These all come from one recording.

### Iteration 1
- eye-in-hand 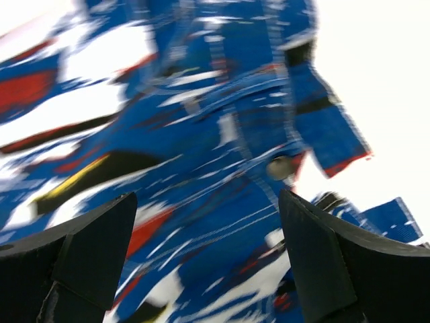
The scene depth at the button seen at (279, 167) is 19.5cm.

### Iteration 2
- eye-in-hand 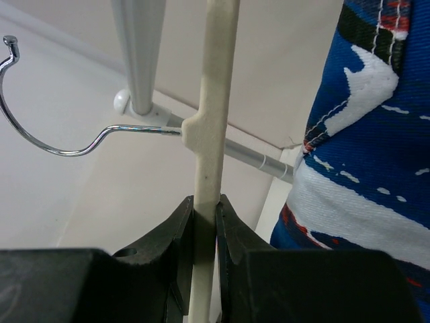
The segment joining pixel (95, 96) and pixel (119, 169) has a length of 24.3cm.
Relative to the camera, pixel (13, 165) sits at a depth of 79.5cm.
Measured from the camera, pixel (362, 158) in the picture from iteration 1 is 18.3cm away.
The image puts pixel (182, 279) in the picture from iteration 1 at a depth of 21.3cm.
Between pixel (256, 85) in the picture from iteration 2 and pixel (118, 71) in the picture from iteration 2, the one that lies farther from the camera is pixel (118, 71) in the picture from iteration 2.
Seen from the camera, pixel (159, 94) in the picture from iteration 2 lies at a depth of 86.3cm.
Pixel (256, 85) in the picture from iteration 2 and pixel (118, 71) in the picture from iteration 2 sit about 47.8cm from each other.
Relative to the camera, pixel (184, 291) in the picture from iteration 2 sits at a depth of 9.2cm.
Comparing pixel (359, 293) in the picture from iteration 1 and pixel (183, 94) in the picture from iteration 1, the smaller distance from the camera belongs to pixel (359, 293) in the picture from iteration 1.
